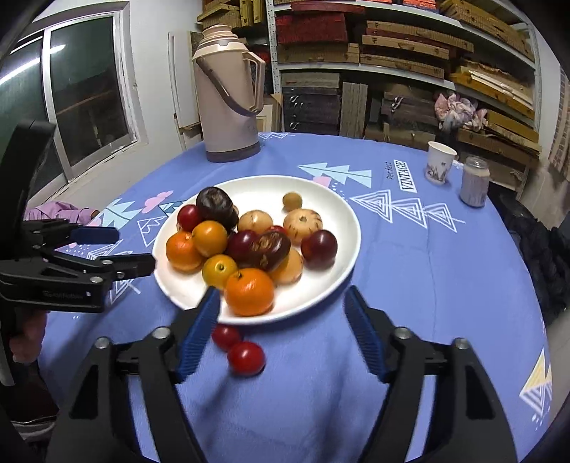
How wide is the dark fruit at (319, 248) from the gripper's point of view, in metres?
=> 0.038
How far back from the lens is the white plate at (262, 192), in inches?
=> 13.9
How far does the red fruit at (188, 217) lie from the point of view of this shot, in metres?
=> 0.231
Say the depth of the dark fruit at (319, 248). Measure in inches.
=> 8.5
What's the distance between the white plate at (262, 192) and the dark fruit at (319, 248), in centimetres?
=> 17.3
